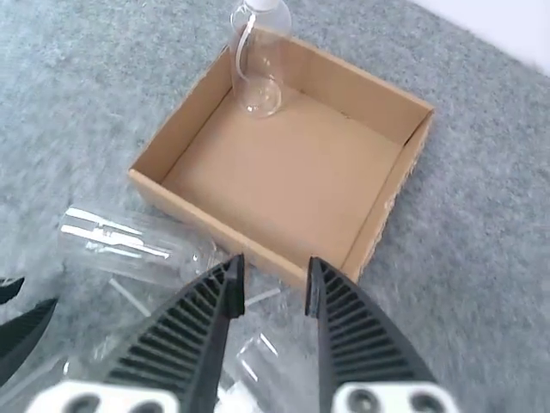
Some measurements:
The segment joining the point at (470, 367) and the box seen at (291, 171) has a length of 19.5 cm.
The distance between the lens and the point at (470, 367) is 27.3 cm.
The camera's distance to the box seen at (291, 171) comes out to 32.1 cm.
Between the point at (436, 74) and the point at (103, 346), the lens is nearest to the point at (103, 346).
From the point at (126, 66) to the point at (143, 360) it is 32.8 cm.
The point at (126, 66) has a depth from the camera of 35.1 cm.
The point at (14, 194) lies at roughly 29.7 cm from the camera.
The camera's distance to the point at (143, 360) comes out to 8.6 cm.
